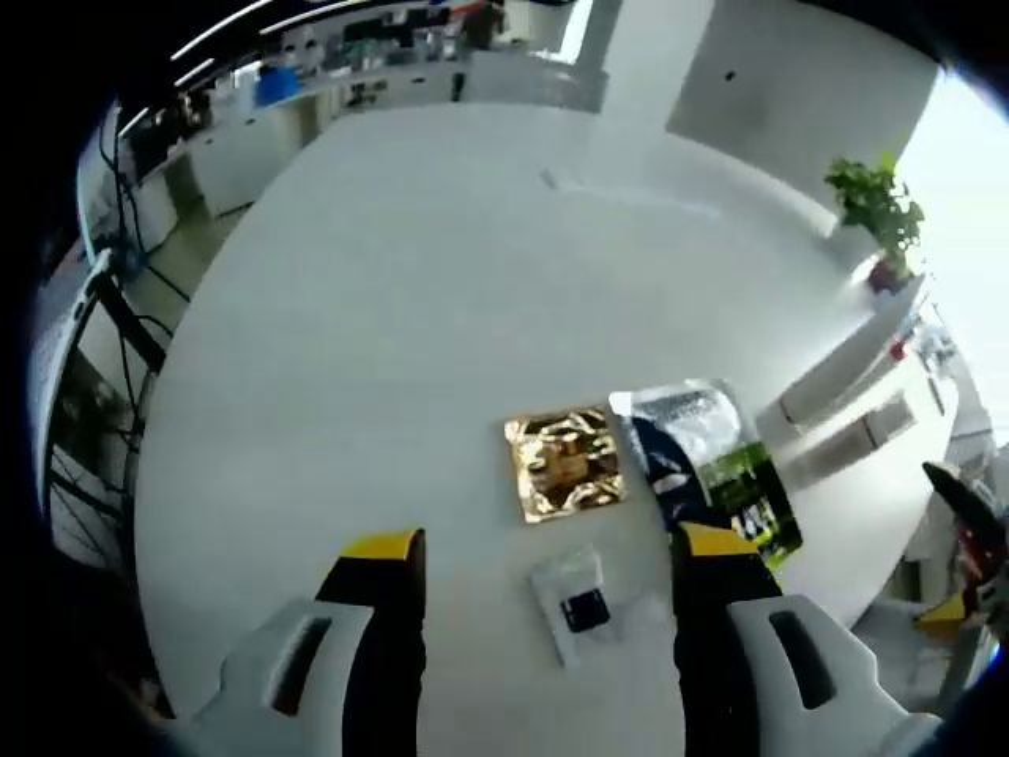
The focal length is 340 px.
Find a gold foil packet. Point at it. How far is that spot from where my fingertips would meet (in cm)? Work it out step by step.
Where the fingertips would meet: at (530, 516), depth ≈ 12.4 cm
Gold foil packet: at (562, 450), depth ≈ 19.1 cm
Forward = object depth - fingertip depth = 19.1 - 12.4 = 6.7 cm
Right of the fingertips ≈ 1.7 cm
Down from the fingertips ≈ -1.4 cm
Total distance = √(forward² + right² + down²) = √(6.7² + 1.7² + (-1.4)²) = 7.1 cm
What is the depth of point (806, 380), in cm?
17.5
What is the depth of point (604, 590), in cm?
15.4
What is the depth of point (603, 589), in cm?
15.4
